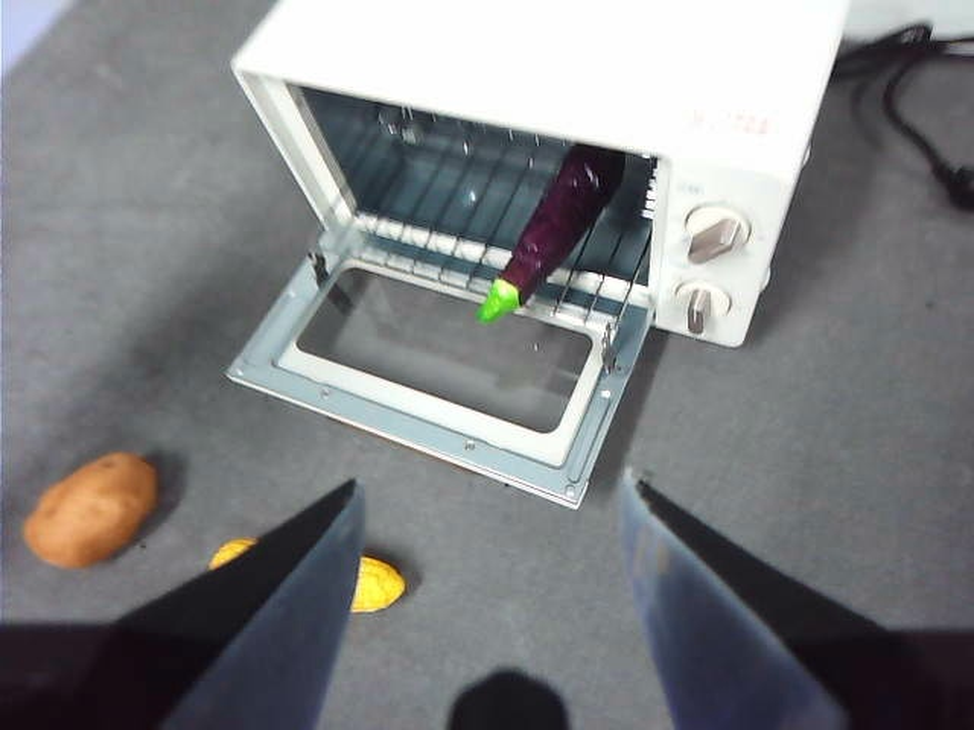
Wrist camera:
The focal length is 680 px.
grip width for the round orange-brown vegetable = 63 millimeters.
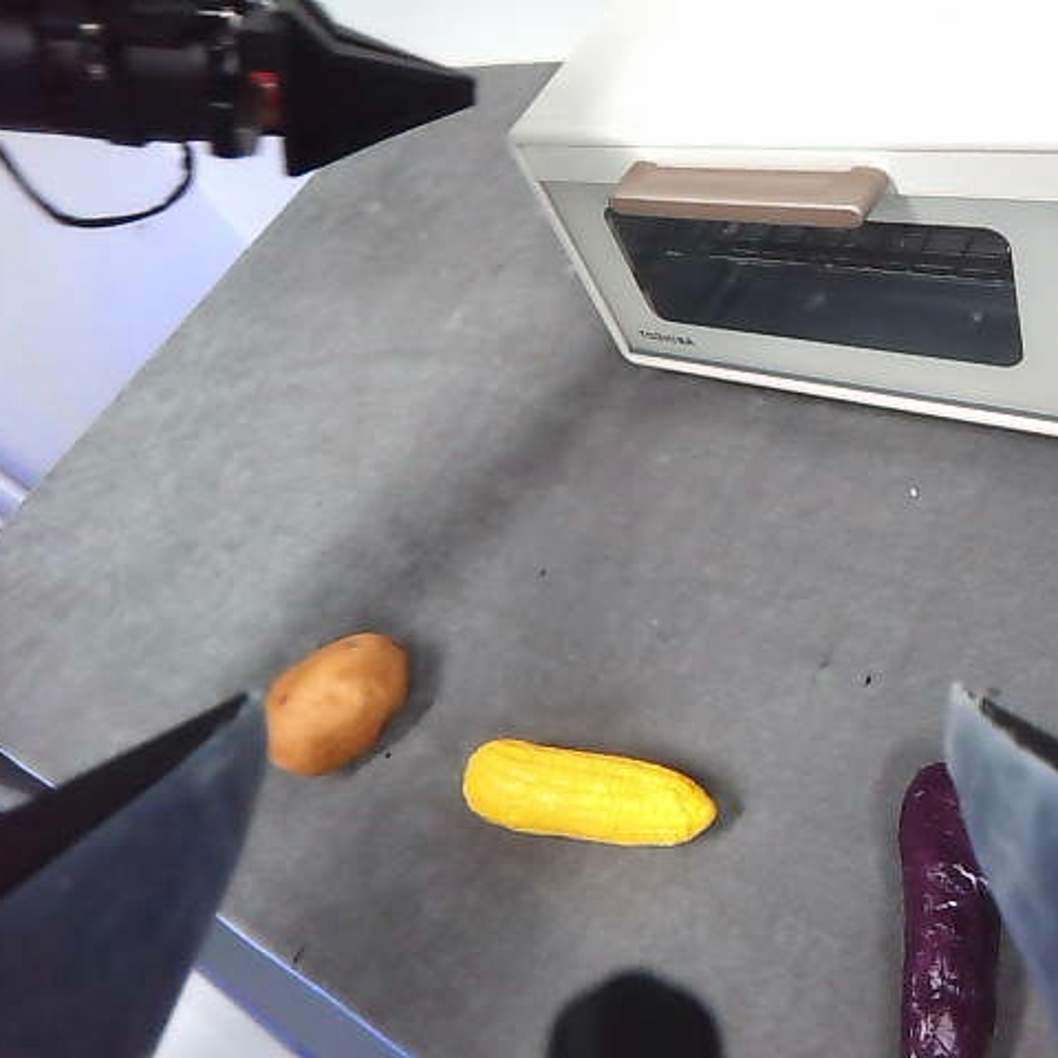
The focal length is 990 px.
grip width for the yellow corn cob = 40 millimeters.
